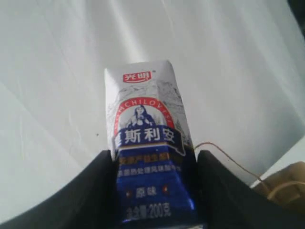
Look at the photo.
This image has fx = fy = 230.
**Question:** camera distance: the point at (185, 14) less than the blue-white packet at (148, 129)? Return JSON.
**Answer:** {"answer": false}

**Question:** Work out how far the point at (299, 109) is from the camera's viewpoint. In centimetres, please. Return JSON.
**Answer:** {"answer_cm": 85.4}

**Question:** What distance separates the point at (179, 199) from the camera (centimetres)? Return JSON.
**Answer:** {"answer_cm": 7.4}

